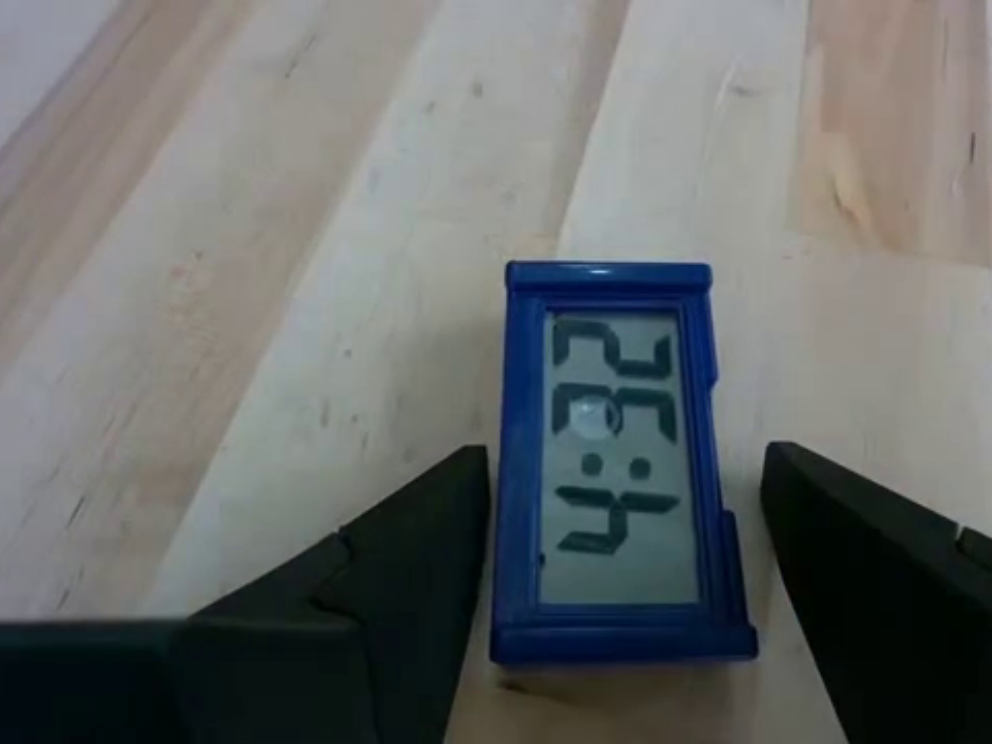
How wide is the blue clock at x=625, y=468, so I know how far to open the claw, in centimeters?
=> Just about 3.1 centimeters.
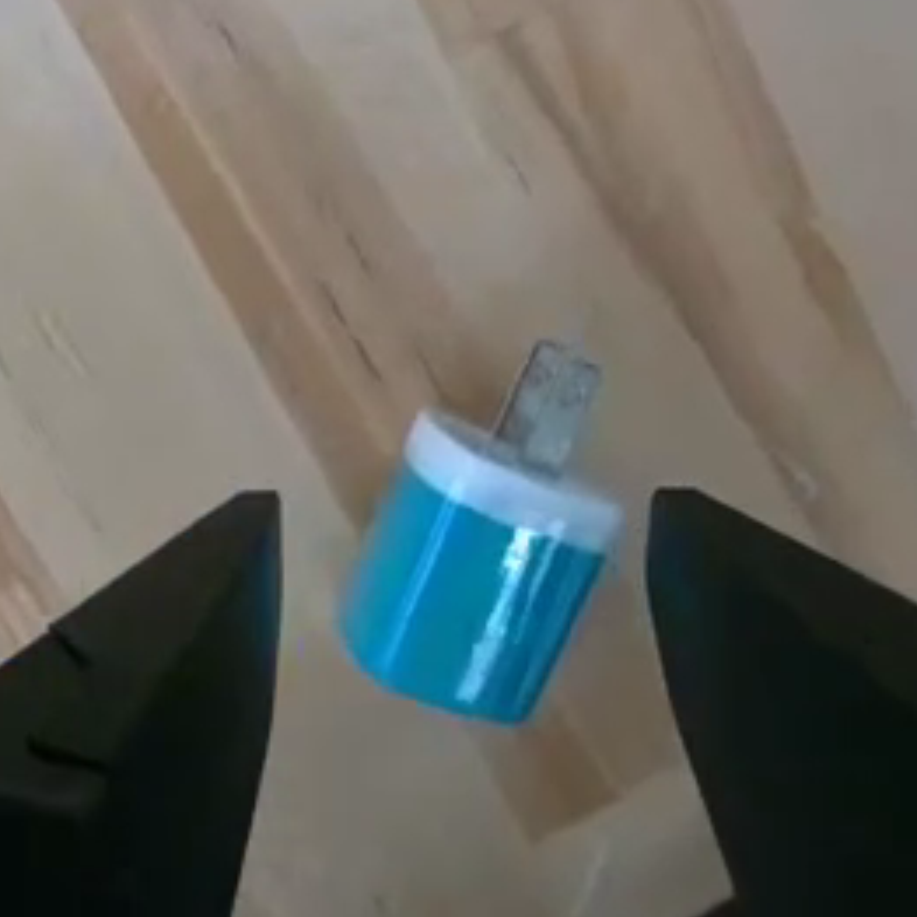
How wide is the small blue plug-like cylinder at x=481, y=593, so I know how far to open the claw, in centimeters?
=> Just about 3.1 centimeters.
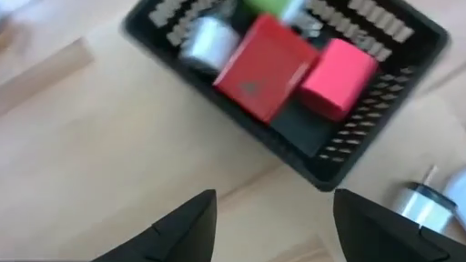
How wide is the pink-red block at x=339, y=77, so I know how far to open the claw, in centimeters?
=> Just about 3.2 centimeters.
